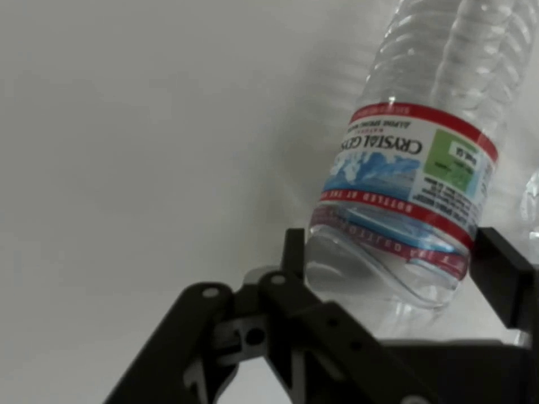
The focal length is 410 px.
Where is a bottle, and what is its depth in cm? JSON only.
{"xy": [393, 225], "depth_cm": 13.8}
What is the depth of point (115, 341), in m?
0.179
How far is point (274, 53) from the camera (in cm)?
21.6
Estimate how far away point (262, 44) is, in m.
0.216
